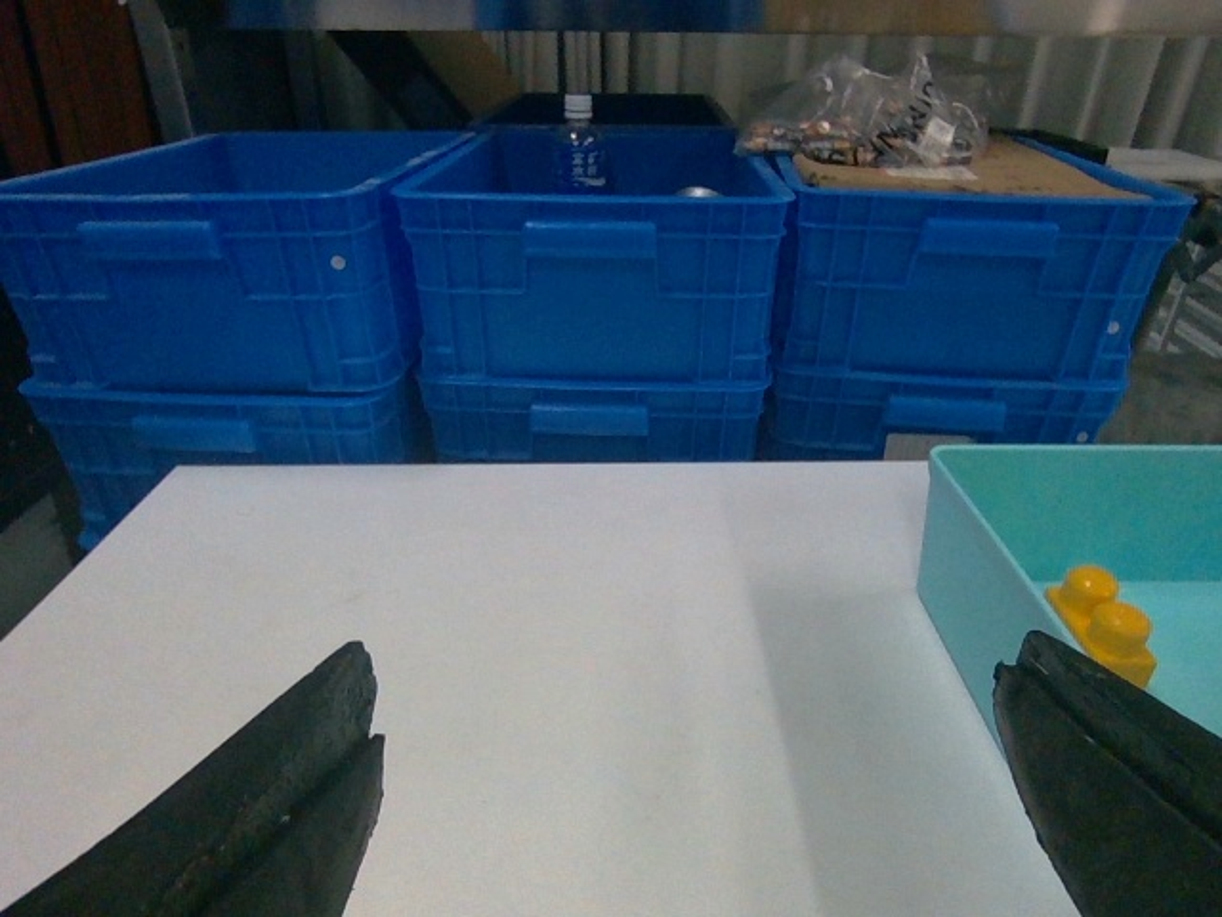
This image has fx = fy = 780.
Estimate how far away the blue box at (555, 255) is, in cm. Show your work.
Real span ≈ 29.0 cm
Endpoints: (414, 254), (775, 257)
Span in the image = √((775 - 414)² + (257 - 254)²) = 361 px
Depth = focal length × real span / span in the image = 780 × 29.0 / 361 = 62.7 cm
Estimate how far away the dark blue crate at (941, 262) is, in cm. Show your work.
Real span ≈ 30.4 cm
Endpoints: (792, 261), (1158, 265)
Span in the image = √((1158 - 792)² + (265 - 261)²) = 366 px
Depth = focal length × real span / span in the image = 780 × 30.4 / 366 = 64.8 cm
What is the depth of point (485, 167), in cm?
88.8
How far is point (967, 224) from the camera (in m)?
0.61
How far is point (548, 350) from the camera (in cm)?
66.1
